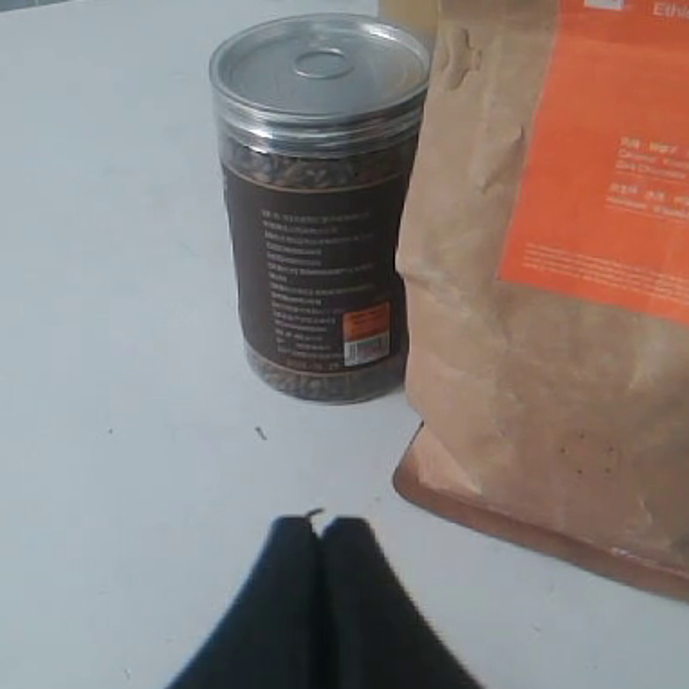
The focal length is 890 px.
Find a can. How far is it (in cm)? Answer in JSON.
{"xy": [318, 91], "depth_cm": 27.3}
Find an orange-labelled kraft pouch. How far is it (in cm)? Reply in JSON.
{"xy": [646, 235], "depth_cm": 21.4}
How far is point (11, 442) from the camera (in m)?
0.324
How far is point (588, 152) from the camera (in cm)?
21.5
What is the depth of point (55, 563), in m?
0.281
